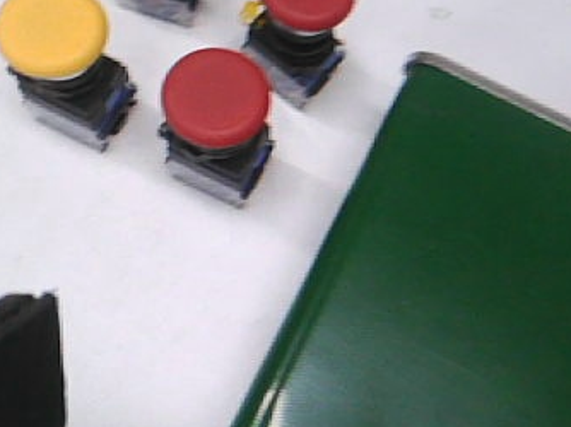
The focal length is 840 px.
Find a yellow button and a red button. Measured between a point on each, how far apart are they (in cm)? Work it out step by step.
Yellow button: at (52, 26), depth ≈ 29.6 cm
Red button: at (216, 91), depth ≈ 29.5 cm
Gap in the image plane ≈ 6.2 cm
Depth gap = 29.6 − 29.5 = 0.1 cm
Straight-line distance = √(gap in the image plane² + depth gap²) = √(6.2² + 0.1²) = 6.2 cm
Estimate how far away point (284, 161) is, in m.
0.367
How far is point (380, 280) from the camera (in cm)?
28.1
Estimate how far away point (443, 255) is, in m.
0.287
